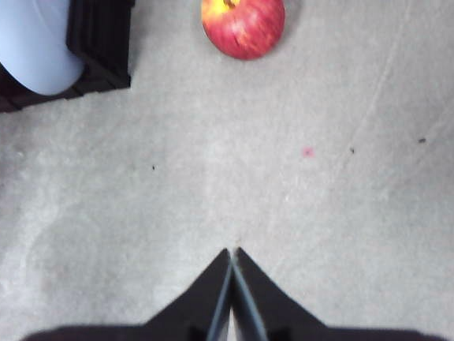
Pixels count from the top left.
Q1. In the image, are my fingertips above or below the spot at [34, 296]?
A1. above

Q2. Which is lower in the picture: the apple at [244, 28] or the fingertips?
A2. the fingertips

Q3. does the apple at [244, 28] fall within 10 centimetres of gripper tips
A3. no

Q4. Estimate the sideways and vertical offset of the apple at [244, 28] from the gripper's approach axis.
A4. right by 1.0 centimetres, up by 9.0 centimetres

